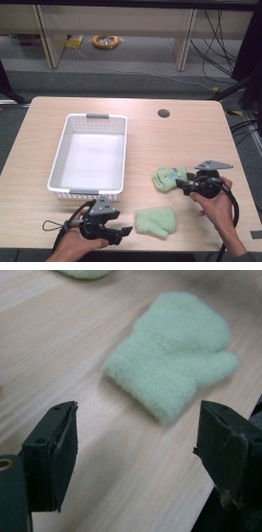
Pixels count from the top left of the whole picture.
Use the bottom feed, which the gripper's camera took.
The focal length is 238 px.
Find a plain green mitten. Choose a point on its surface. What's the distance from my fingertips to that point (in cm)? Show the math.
Where the fingertips would meet: at (140, 417), depth ~ 11.4 cm
Plain green mitten: at (170, 358), depth ~ 16.1 cm
Ahead = object depth - fingertip depth = 16.1 - 11.4 = 4.7 cm
Right of the fingertips ~ 2.4 cm
Down from the fingertips ~ -3.7 cm
Straight-line distance = sqrt(ahead**2 + right**2 + down**2) = sqrt(4.7**2 + 2.4**2 + (-3.7)**2) = 6.4 cm
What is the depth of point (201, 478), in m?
0.146
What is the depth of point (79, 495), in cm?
12.5
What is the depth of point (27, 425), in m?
0.137
